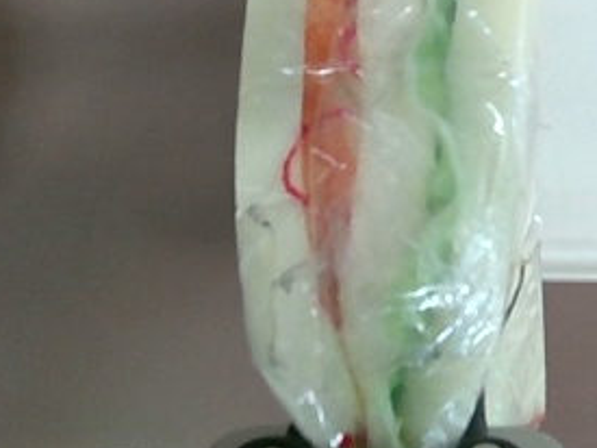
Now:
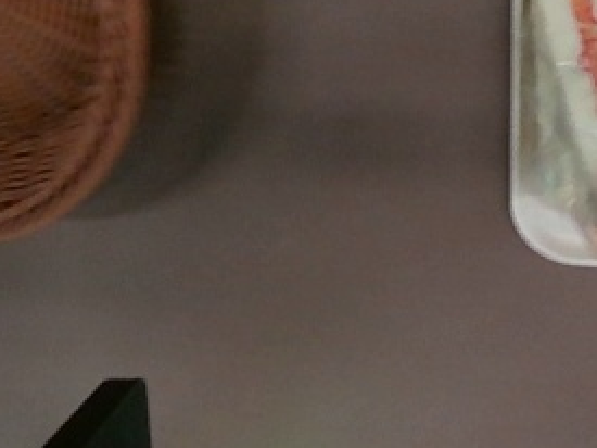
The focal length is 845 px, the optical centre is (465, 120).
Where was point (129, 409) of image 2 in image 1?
on the gripper
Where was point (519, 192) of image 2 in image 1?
hidden
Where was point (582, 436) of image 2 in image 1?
out of view
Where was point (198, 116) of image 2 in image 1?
out of view
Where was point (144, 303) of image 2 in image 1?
out of view
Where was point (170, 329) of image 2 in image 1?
out of view
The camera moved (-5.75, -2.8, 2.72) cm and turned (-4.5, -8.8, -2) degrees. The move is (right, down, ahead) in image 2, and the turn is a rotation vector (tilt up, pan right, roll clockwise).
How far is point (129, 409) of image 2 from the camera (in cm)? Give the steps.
Same point in image 1: it moves with the camera, so can't triangulate
Estimated depth ≈ 13.9 cm
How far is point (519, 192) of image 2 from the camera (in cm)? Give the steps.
Same point in image 1: hidden, so can't triangulate
Estimated depth ≈ 42.9 cm
